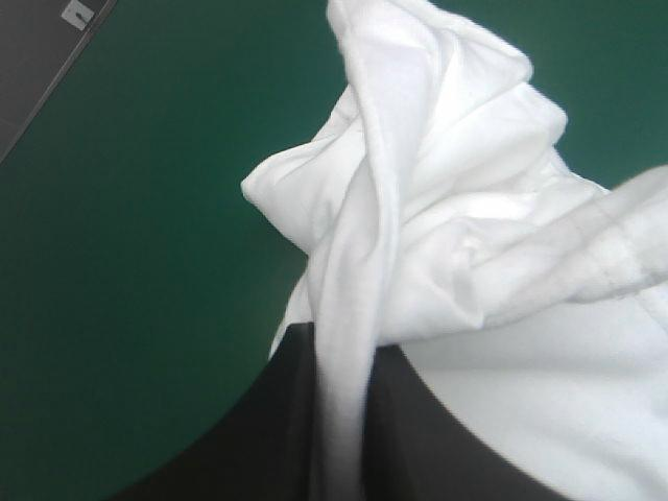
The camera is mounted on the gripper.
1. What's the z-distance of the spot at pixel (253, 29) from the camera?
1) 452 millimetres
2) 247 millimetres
1) 452 millimetres
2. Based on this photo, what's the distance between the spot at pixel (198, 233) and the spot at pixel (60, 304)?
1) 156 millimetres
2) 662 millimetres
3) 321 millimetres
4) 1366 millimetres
1) 156 millimetres
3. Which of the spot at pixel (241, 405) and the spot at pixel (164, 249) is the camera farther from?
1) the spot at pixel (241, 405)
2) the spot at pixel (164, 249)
2) the spot at pixel (164, 249)
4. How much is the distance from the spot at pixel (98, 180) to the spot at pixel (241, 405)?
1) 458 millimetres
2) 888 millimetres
1) 458 millimetres
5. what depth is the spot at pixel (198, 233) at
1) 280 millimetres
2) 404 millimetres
2) 404 millimetres
